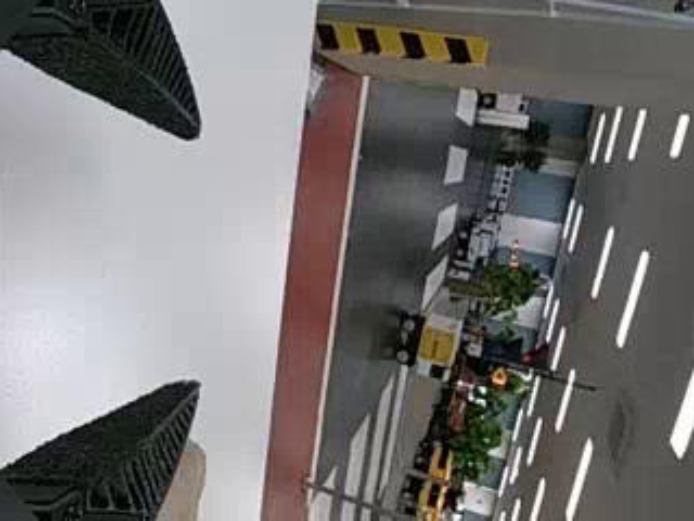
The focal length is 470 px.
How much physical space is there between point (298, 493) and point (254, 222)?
3492 mm

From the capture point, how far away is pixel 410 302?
5.885 metres

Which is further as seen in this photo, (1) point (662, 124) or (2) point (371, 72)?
(1) point (662, 124)

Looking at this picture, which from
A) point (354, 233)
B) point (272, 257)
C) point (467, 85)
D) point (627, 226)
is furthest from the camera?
point (627, 226)

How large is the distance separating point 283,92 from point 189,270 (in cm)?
18.5

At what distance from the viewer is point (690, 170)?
15.046 feet

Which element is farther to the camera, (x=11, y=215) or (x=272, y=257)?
(x=272, y=257)

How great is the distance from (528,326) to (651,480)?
31.942 ft

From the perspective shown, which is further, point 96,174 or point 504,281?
point 504,281

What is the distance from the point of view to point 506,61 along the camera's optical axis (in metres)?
1.752

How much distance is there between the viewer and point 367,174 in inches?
132.21

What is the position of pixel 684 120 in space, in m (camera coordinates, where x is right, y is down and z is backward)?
(3.910, -1.627, -5.074)

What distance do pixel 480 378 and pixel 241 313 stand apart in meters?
13.259

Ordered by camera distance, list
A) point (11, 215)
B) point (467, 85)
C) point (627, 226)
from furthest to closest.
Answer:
point (627, 226) > point (467, 85) > point (11, 215)

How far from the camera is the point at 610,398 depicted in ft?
18.589

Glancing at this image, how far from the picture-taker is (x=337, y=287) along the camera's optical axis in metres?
3.294

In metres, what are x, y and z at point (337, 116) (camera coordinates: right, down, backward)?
(-0.050, -0.826, -2.698)

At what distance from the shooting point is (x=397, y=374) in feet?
19.602

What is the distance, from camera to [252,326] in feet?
1.575

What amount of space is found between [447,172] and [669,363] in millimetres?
3574

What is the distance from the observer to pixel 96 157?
0.274m

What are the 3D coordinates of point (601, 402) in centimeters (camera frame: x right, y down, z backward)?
(344.8, 192.7, -605.4)

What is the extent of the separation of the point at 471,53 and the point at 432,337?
4.001m
